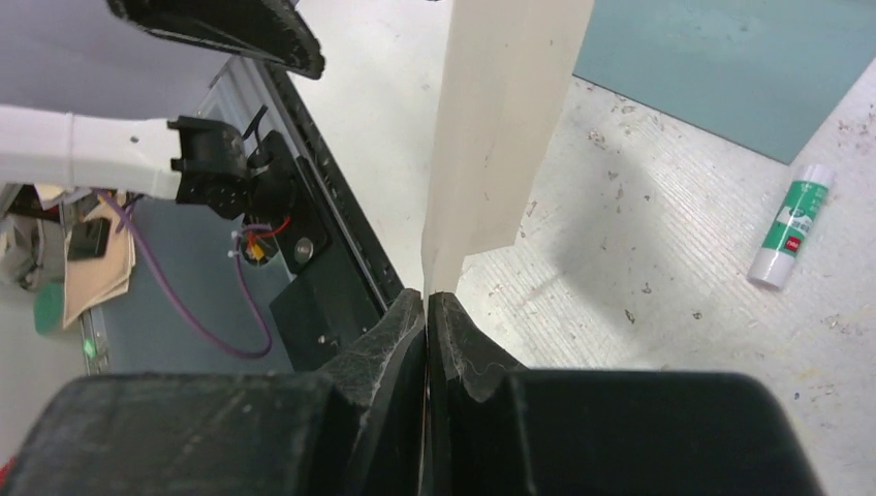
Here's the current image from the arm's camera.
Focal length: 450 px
[INFO] the glue stick at pixel (x=807, y=193) longest visible dimension (millimeters): 82
